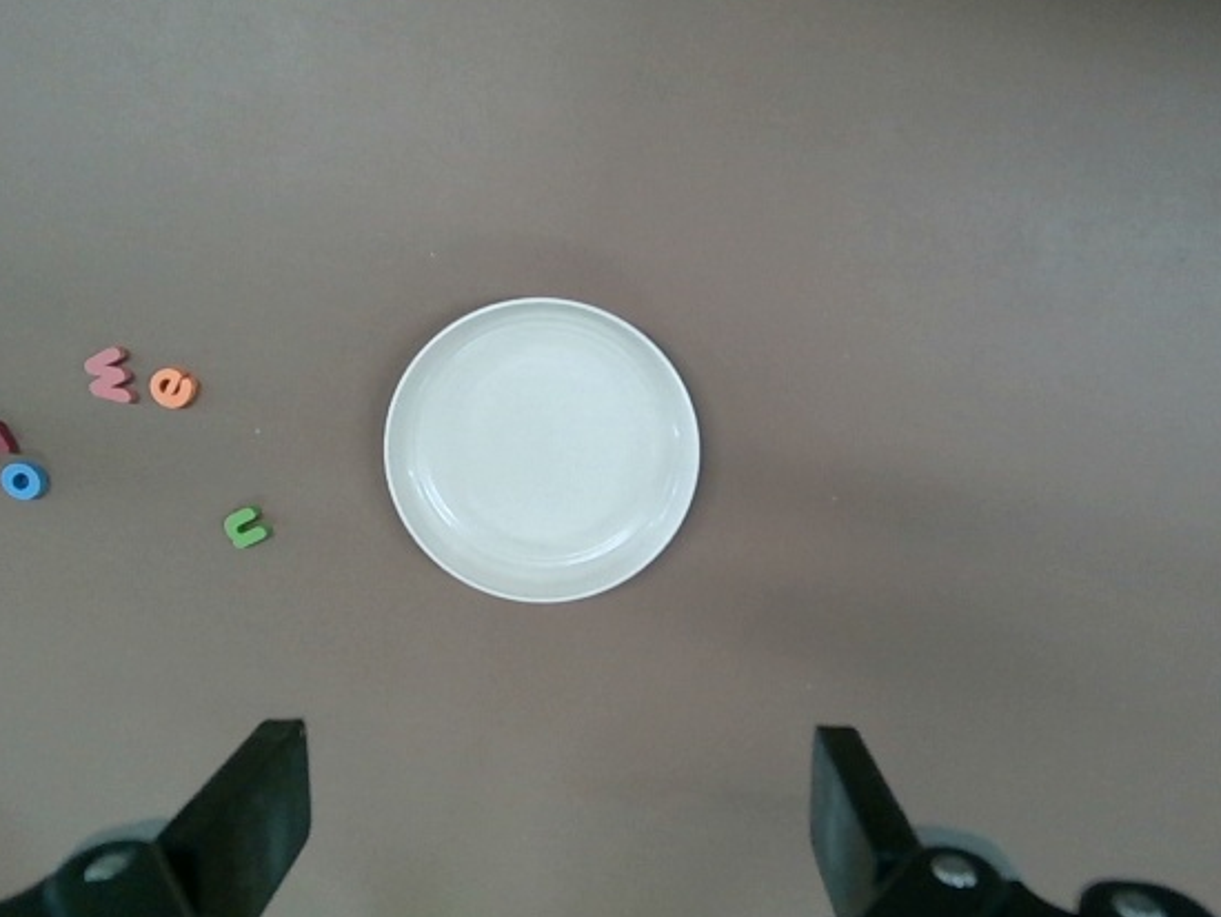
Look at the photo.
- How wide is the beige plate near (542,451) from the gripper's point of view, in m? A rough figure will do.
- ~0.20 metres.
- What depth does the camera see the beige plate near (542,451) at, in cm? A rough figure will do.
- ~56 centimetres.
